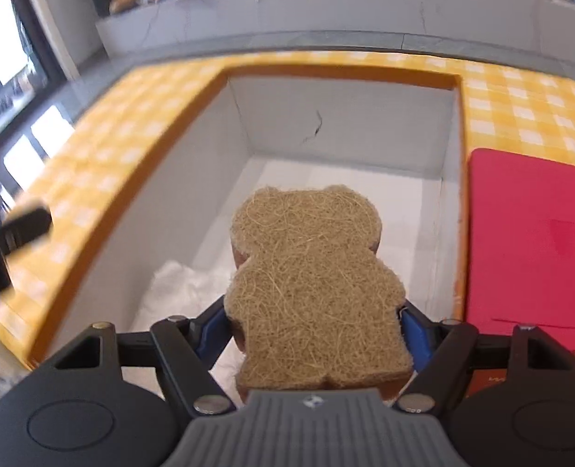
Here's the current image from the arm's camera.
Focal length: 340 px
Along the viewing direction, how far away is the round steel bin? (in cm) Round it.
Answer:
No round steel bin visible
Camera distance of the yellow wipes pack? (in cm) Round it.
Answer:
Not in view
